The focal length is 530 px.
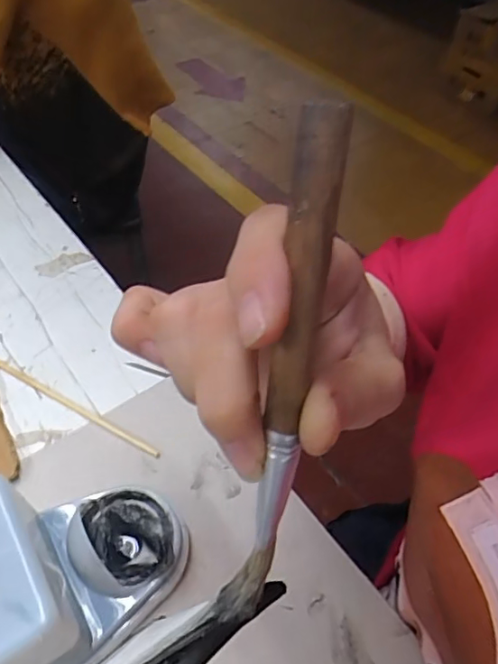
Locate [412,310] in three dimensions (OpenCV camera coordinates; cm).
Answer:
(10.6, -1.4, 34.4)

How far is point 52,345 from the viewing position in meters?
0.488

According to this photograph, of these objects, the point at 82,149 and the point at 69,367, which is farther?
the point at 82,149

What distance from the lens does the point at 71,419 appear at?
43.8 cm

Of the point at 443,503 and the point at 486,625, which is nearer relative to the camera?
the point at 486,625

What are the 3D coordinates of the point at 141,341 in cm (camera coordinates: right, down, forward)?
(-3.6, 0.3, 17.7)

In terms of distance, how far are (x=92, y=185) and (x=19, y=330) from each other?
0.495 metres

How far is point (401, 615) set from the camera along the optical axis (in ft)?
1.168

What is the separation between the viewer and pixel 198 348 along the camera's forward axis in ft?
0.482

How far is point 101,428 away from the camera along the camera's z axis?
1.423ft

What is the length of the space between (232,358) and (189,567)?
0.277 metres

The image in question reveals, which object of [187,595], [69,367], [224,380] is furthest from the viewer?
[69,367]

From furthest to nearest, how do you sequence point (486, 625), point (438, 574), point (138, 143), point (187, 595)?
point (138, 143) → point (187, 595) → point (438, 574) → point (486, 625)

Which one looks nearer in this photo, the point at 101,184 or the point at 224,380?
the point at 224,380

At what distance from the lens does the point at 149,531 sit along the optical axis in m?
0.356

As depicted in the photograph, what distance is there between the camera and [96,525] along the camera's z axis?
358 mm

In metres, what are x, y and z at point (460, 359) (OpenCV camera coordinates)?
(0.120, 0.016, 0.301)

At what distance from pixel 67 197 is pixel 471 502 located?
825 mm

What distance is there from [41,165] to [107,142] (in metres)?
0.111

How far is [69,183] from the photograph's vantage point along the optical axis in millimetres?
892

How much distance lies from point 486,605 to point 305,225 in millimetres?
215

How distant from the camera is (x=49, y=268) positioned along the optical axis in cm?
55.5

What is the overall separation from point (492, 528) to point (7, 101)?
0.813m
